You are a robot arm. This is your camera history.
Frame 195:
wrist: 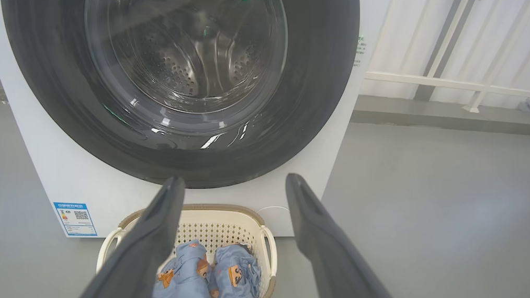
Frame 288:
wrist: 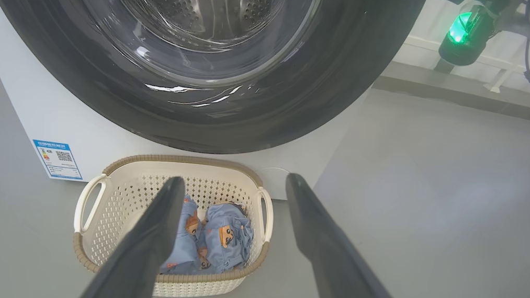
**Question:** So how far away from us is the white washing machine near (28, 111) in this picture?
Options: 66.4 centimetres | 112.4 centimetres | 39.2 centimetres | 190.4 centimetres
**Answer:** 39.2 centimetres

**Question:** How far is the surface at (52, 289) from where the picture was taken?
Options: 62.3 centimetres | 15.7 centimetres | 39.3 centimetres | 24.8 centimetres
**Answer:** 39.3 centimetres

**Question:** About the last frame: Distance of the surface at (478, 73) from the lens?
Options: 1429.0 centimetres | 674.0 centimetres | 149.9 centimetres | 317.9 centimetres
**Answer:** 149.9 centimetres

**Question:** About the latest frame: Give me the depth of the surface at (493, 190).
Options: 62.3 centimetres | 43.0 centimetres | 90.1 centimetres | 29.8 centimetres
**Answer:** 90.1 centimetres

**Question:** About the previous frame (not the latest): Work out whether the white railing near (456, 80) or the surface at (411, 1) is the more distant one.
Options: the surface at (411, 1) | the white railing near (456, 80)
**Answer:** the white railing near (456, 80)

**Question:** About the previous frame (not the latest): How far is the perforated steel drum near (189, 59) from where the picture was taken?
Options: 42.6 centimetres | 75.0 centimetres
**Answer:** 42.6 centimetres

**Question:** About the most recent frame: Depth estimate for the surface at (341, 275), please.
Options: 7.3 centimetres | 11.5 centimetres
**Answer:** 7.3 centimetres

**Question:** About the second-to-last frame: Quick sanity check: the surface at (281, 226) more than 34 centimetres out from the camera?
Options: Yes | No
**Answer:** Yes

